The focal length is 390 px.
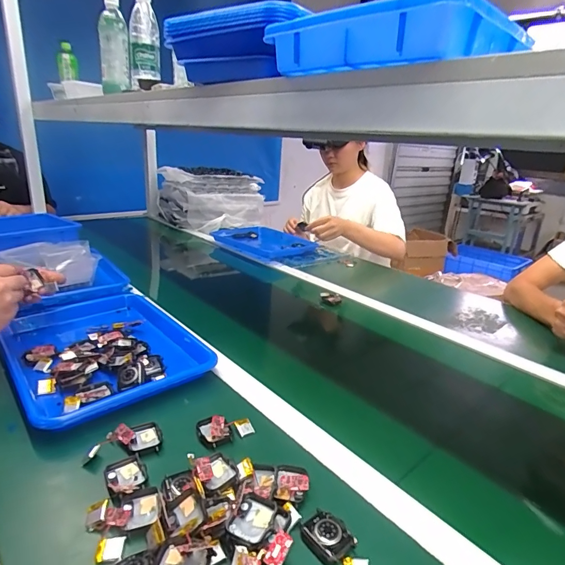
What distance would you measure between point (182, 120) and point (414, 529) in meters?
0.619

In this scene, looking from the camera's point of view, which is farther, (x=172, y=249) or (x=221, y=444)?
(x=172, y=249)

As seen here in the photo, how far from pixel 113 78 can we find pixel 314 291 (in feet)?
2.534

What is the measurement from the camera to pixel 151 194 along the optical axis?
188.3cm

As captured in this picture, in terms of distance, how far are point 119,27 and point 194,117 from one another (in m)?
0.493

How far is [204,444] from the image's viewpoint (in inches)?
18.16

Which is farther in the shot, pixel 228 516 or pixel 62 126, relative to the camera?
pixel 62 126

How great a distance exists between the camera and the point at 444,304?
113.9cm

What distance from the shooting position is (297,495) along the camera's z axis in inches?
15.71

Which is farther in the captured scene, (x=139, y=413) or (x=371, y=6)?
(x=139, y=413)

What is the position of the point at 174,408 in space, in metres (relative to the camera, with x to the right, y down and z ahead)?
(-0.143, 0.166, 0.519)

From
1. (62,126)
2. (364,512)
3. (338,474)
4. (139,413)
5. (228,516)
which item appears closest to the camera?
(228,516)

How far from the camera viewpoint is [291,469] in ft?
1.401

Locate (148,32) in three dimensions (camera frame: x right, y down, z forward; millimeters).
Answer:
(-299, -560, 878)

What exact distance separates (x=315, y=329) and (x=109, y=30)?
1105 millimetres

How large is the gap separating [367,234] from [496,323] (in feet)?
1.501

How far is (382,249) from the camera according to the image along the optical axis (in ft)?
3.997

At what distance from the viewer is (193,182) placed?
1.468 meters

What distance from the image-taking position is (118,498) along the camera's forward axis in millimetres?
383

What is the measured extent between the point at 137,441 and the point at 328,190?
1.168m

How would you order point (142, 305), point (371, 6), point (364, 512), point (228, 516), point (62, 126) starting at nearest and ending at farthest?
point (371, 6)
point (228, 516)
point (364, 512)
point (142, 305)
point (62, 126)

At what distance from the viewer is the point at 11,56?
105.6 centimetres

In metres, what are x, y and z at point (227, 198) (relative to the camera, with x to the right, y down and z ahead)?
(-0.213, -0.327, 1.519)
